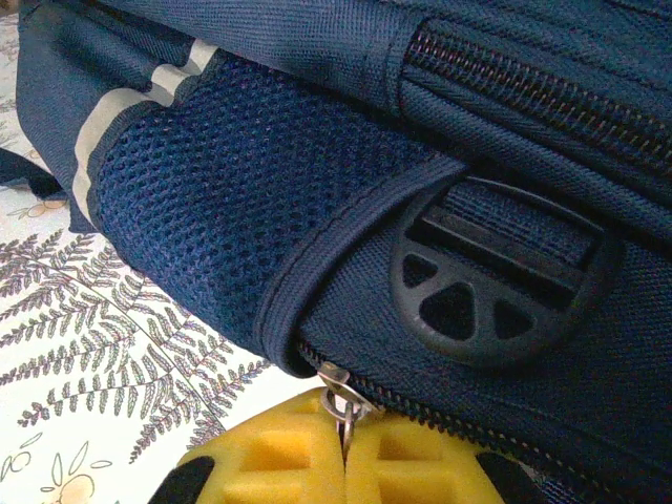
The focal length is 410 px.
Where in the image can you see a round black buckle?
(499, 278)

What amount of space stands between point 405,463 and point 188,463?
0.033m

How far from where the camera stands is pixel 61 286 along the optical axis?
0.599ft

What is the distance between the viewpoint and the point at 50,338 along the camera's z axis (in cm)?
16.5

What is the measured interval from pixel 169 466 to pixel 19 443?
0.054 meters

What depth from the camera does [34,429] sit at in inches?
5.56

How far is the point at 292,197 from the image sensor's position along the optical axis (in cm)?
8.1

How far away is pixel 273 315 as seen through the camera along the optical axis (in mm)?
72

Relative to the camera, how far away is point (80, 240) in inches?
7.89

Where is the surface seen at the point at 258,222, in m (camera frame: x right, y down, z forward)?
(-0.016, -0.006, 0.080)

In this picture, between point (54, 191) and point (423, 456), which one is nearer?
point (423, 456)

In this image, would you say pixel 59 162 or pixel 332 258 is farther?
pixel 59 162

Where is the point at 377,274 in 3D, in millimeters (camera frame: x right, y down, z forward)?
(7, 4, 71)

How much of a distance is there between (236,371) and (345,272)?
0.101 m

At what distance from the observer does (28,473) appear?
13.2 centimetres

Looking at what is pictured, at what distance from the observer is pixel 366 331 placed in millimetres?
68

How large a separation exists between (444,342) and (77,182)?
0.336ft

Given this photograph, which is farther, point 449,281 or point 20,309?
point 20,309

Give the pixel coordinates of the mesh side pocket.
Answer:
[231,200]
